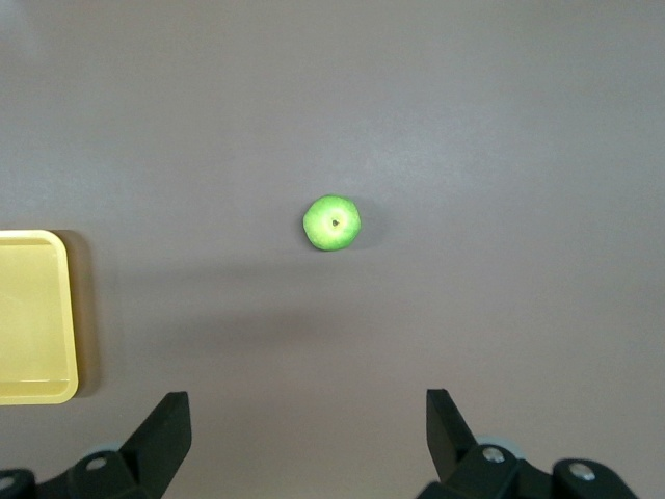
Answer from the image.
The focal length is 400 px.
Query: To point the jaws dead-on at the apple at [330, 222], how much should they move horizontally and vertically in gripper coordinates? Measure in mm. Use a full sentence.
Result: Aligning the claw with the apple at [330, 222] in gripper coordinates takes 9 mm to the right and 54 mm up.
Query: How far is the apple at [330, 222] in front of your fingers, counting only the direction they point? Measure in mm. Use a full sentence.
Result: Along the tool axis, the apple at [330, 222] sits beyond the tool tip by 374 mm.
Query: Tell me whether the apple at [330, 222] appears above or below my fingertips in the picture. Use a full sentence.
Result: The apple at [330, 222] appears above the fingertips in the picture.
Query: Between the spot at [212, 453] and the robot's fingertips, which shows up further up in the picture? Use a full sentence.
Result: In the picture, the robot's fingertips appear further up.
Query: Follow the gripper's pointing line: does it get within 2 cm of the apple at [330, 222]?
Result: No.
